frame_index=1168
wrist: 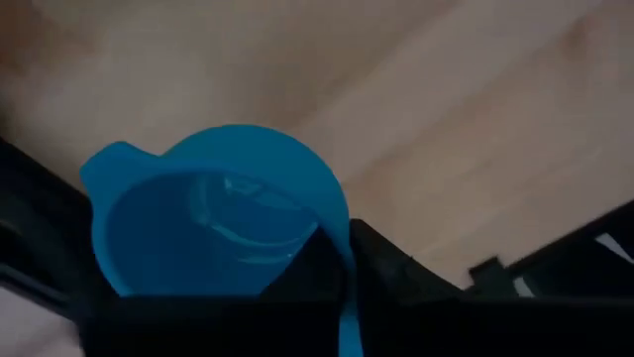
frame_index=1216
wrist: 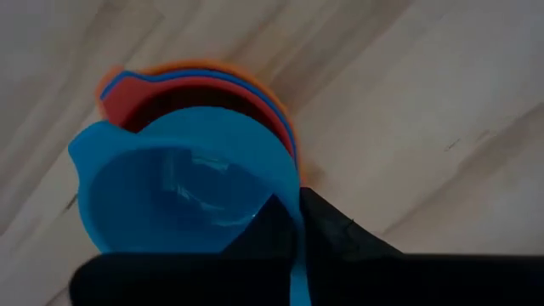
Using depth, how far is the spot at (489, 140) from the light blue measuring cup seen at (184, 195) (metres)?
0.199
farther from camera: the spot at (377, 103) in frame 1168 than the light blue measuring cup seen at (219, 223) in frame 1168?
yes
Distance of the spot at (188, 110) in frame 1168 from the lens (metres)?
0.171
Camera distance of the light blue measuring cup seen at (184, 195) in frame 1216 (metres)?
0.133
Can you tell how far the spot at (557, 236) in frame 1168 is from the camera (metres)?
0.246
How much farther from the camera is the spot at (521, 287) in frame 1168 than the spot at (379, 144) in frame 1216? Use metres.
0.084
